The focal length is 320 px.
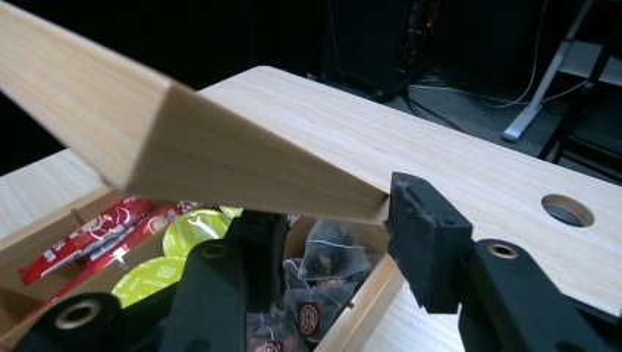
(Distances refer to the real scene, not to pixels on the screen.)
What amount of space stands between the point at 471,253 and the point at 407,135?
0.410 metres

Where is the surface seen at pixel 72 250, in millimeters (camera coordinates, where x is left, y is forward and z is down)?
(159, 212, 50)

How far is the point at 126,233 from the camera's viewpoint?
234 millimetres

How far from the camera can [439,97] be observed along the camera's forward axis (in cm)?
191.0

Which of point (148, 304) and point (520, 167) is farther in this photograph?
point (520, 167)

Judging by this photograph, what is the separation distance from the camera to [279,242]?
3.34 inches

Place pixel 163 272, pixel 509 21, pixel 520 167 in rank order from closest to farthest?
1. pixel 163 272
2. pixel 520 167
3. pixel 509 21

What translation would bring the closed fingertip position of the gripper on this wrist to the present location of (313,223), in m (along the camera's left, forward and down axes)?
(0.007, 0.137, 0.031)

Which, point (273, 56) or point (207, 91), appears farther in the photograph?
point (273, 56)

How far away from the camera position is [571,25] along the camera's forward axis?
1512 mm

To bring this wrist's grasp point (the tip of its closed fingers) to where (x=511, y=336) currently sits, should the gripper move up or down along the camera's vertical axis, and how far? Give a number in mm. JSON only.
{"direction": "down", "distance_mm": 19}

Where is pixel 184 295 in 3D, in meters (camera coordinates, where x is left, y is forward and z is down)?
(0.022, 0.055, 0.021)

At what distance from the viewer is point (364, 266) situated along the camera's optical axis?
0.227 m

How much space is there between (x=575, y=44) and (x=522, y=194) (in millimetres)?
1675

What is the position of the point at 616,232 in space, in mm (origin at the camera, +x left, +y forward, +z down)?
(-319, 330, 59)

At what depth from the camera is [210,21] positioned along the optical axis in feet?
4.325

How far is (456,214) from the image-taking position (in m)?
0.076

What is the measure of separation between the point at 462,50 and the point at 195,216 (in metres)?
1.992

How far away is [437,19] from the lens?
1968mm

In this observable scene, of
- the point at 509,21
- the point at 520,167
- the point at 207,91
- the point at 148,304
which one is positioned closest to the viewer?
the point at 148,304

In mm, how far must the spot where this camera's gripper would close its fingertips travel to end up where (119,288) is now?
157

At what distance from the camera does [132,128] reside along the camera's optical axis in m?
0.038

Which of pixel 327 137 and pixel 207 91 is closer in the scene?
pixel 327 137

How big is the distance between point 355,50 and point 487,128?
31.55 inches

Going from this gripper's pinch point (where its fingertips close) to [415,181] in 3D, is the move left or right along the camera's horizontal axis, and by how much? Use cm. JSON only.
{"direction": "right", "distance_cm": 2.3}

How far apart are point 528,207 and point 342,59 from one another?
150.4 centimetres

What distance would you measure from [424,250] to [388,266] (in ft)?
0.456
